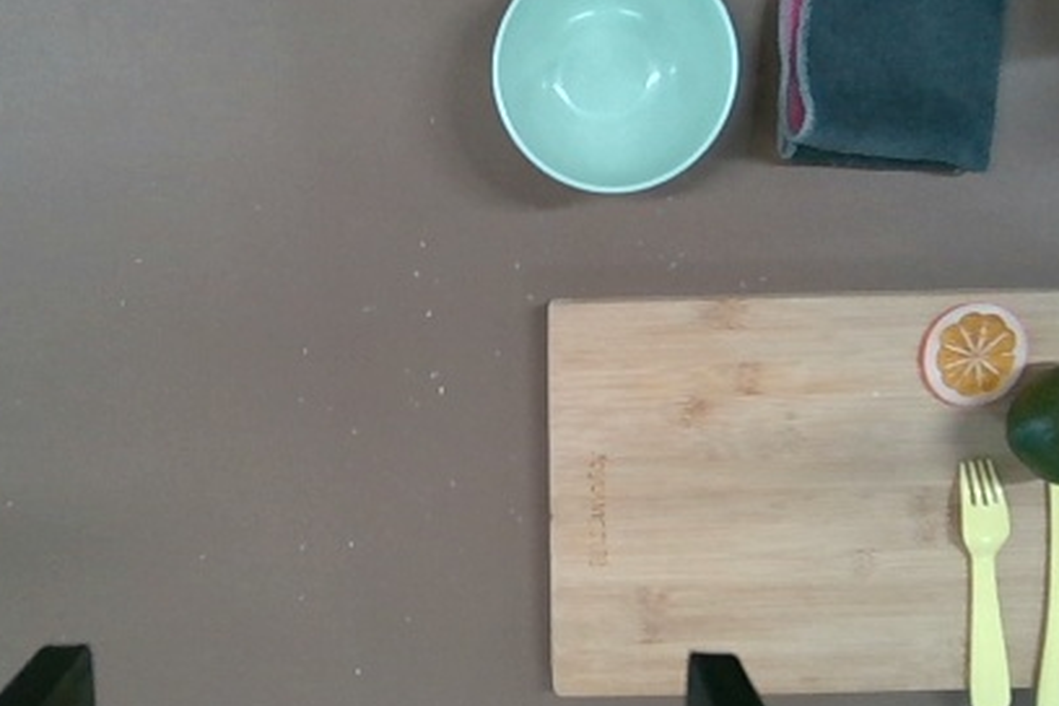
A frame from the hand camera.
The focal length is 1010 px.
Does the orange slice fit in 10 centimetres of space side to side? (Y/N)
Y
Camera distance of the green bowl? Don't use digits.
fifty-three centimetres
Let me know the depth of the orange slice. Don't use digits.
fifty-five centimetres
